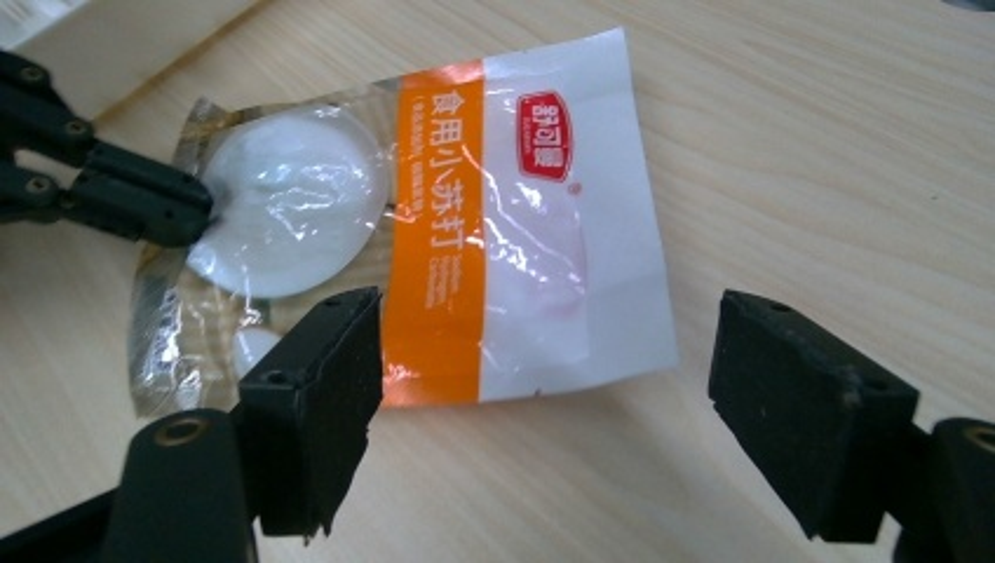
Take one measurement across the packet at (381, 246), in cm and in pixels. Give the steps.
Actual span ≈ 20.3 cm
Endpoints: (138, 289), (651, 200)
Span in pixels = sqrt((651 - 138)^2 + (289 - 200)^2) = 521 px
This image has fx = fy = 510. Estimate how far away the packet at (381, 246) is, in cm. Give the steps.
Distance = focal length * actual span / span in pixels = 510 * 20.3 / 521 = 19.9 cm
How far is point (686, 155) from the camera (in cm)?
21.3
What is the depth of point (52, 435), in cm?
19.8
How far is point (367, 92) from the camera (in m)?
0.22
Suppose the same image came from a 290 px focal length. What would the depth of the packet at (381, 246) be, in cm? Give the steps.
Distance = focal length * actual span / span in pixels = 290 * 20.3 / 521 = 11.3 cm
